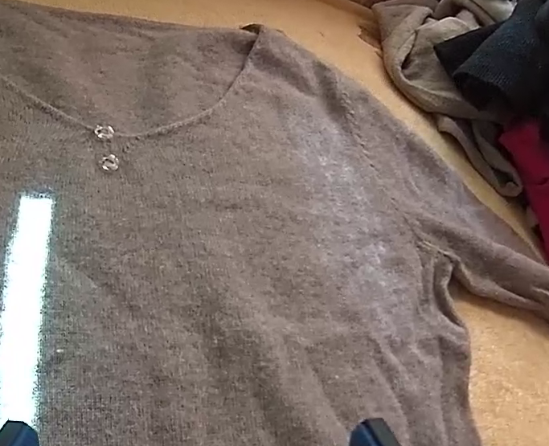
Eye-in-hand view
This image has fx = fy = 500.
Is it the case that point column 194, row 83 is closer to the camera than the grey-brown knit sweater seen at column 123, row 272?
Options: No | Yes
No

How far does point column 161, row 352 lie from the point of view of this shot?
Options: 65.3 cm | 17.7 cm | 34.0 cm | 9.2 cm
17.7 cm

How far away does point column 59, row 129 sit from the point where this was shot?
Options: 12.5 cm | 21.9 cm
21.9 cm

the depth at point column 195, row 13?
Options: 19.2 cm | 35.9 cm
35.9 cm

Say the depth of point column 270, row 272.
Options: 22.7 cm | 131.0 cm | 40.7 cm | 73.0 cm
22.7 cm

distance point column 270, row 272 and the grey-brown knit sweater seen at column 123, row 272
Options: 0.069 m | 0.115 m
0.069 m

